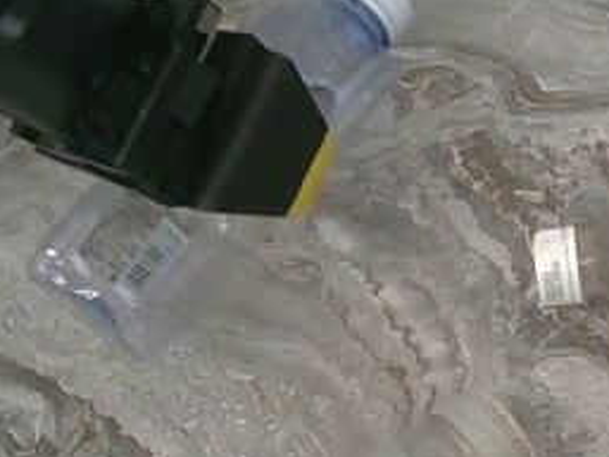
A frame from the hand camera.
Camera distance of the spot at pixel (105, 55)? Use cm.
29.7cm.
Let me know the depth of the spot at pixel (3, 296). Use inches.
19.9in.
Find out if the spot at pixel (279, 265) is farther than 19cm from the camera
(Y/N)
Y.
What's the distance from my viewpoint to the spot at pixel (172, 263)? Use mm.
335mm.
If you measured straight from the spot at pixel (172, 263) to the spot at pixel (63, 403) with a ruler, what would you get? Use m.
0.133m.
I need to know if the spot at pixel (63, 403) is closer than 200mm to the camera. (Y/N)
N.
